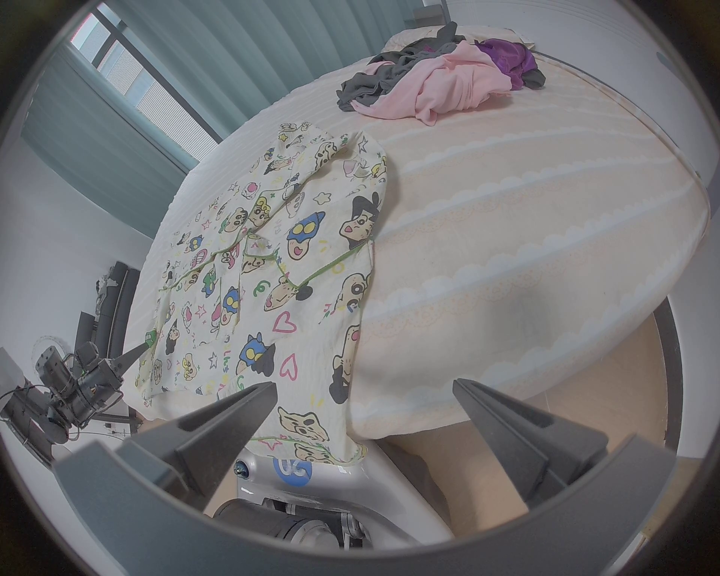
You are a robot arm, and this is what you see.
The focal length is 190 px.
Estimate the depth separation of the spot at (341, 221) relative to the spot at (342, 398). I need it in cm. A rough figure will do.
approximately 4 cm
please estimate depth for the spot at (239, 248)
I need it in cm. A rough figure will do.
approximately 25 cm
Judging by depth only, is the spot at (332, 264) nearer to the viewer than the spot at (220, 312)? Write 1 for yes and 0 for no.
1
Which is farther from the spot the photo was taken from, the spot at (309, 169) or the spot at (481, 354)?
the spot at (309, 169)
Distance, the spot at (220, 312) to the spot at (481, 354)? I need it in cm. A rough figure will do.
approximately 29 cm
